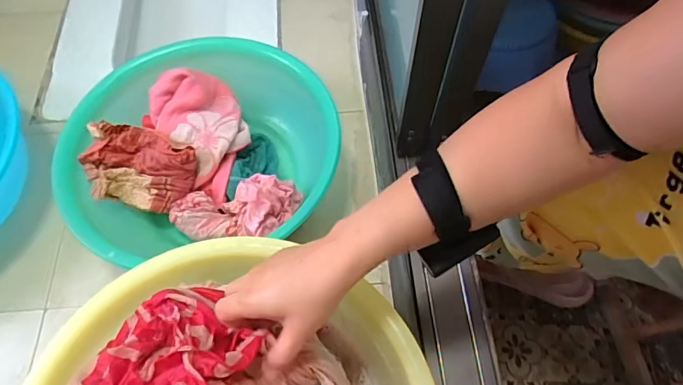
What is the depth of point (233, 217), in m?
0.583
